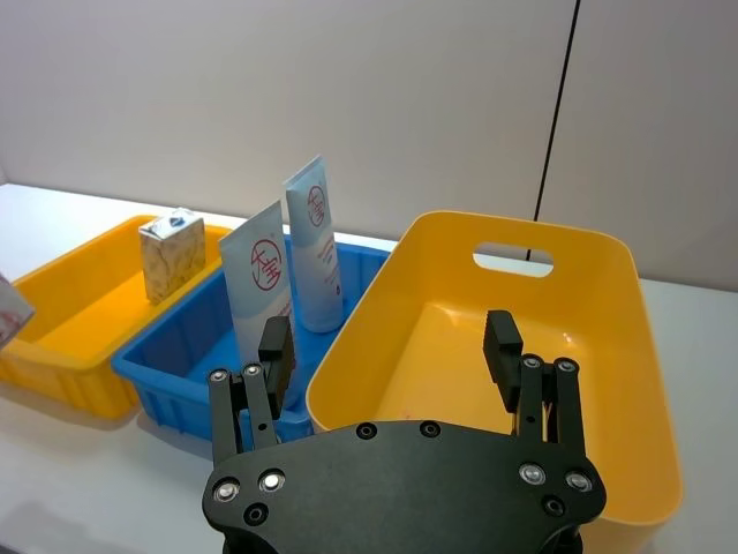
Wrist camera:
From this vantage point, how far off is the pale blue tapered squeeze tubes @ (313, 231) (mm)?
400 millimeters
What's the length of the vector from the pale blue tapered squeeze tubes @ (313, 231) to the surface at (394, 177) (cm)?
24.6 centimeters
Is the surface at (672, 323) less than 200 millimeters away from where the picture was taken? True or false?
False
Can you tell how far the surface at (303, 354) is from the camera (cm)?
45.0 centimeters
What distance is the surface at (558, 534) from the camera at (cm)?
9.5 centimeters
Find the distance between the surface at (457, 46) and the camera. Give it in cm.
50.8 centimeters
